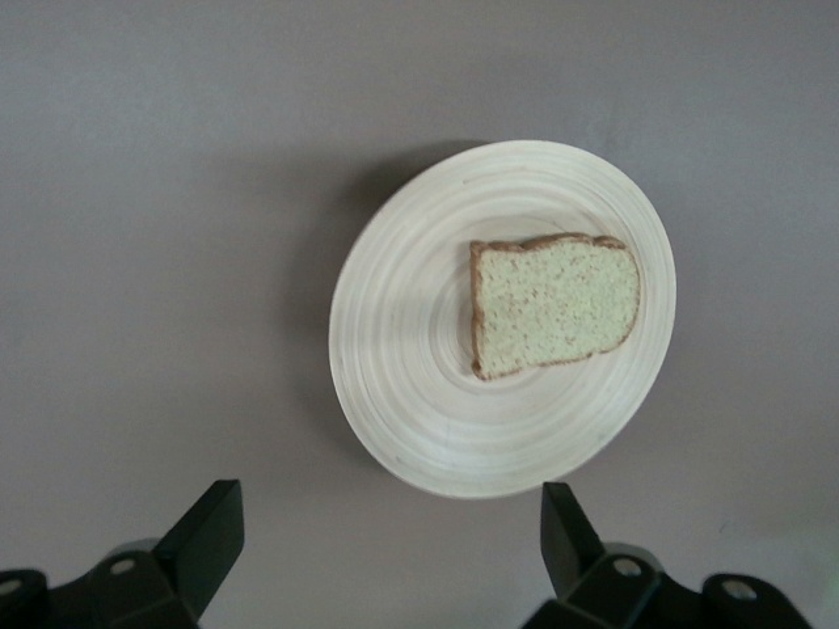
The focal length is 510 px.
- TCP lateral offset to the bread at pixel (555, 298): 11.9cm to the right
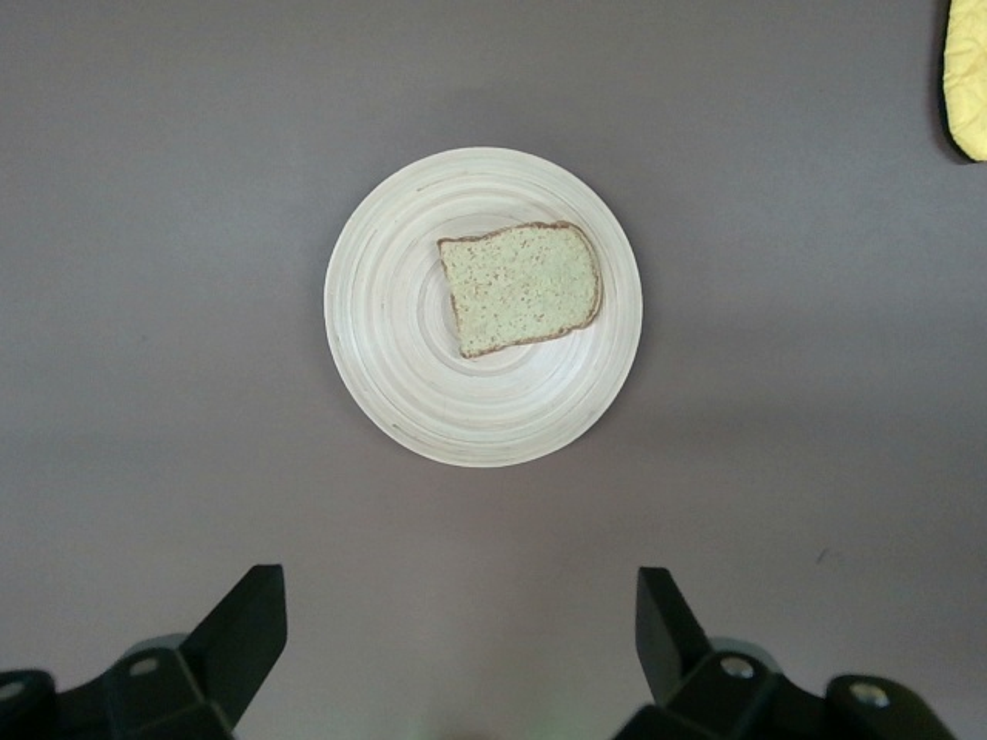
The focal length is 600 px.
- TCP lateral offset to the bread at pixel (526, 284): 3.6cm to the right
